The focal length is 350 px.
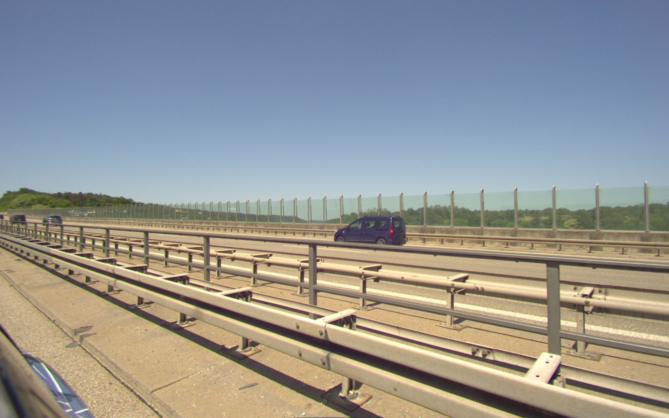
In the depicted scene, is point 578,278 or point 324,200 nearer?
point 578,278

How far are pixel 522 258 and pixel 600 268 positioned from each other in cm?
360

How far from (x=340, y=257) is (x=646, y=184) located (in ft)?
52.4

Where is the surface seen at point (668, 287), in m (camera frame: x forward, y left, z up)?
(7.97, -7.77, -1.78)

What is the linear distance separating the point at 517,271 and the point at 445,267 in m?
2.10

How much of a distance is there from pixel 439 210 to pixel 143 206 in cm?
5295

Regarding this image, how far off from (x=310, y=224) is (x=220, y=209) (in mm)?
16204

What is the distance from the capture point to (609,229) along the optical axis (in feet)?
60.1

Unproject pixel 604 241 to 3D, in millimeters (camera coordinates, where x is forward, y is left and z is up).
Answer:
(17464, -13808, -1664)

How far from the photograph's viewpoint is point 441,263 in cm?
1244

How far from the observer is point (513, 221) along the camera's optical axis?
21.3 metres

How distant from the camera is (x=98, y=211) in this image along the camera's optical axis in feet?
253

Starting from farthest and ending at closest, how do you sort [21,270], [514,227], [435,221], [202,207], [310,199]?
[202,207] > [310,199] > [514,227] > [435,221] > [21,270]

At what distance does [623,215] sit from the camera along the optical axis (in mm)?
18025

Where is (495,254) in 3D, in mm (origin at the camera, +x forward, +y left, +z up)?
(17034, -8126, -2230)

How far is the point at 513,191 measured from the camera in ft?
70.1

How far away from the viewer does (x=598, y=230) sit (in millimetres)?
18594

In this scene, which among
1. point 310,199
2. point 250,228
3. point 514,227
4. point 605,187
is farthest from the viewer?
point 250,228

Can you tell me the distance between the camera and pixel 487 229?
2225 cm

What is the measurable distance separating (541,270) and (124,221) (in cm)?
7062

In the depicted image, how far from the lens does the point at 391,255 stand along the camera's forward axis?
15.7 metres

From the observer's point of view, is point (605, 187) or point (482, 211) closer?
point (605, 187)

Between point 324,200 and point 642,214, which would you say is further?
point 324,200
